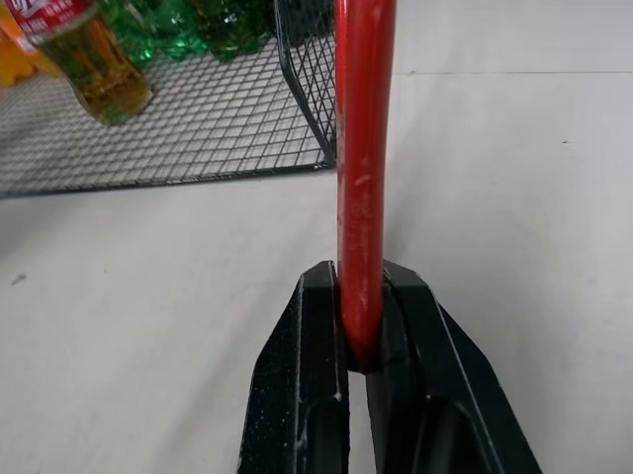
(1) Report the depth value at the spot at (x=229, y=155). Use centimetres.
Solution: ~25.1 cm
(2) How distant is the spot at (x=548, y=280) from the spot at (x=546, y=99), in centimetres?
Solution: ~11.3 cm
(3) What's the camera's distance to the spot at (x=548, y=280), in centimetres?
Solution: ~14.4 cm
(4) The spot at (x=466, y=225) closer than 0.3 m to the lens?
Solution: yes
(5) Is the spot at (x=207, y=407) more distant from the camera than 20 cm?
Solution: no
